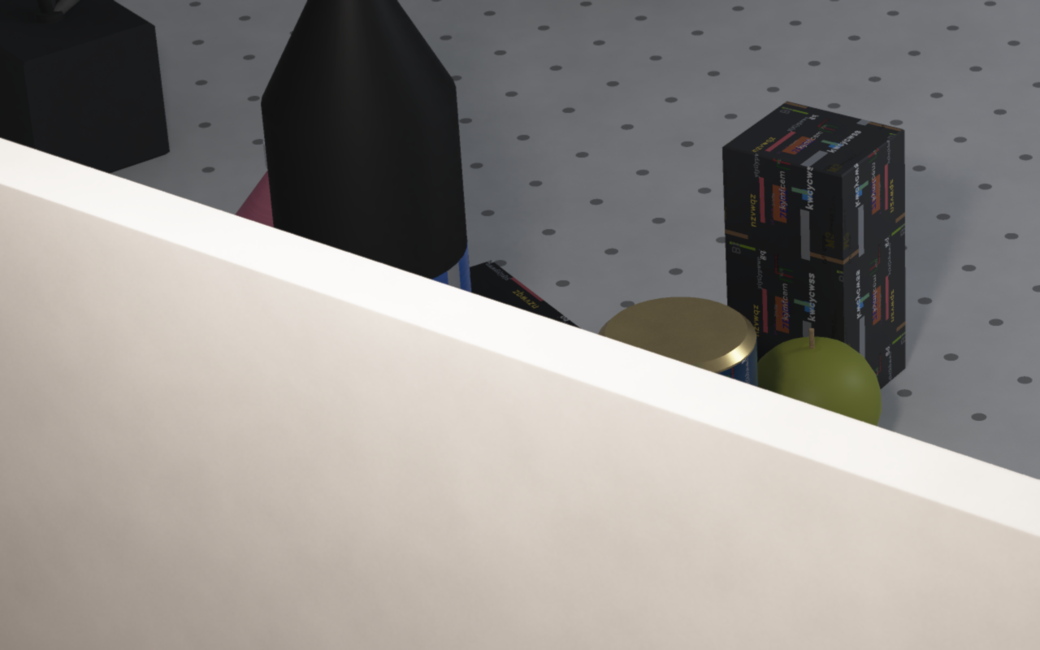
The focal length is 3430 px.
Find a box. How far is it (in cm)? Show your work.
Pixel: (819, 232)
Edge pixels: (726, 246), (905, 245)
Span in the image = √((905 − 726)² + (246 − 245)²) = 179 px
Actual span ≈ 9.0 cm
Depth = focal length × actual span ÷ span in the image = 3430 × 9.0 ÷ 179 = 172.5 cm
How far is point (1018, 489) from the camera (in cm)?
76.1
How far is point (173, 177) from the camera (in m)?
2.009
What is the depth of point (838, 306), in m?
1.691
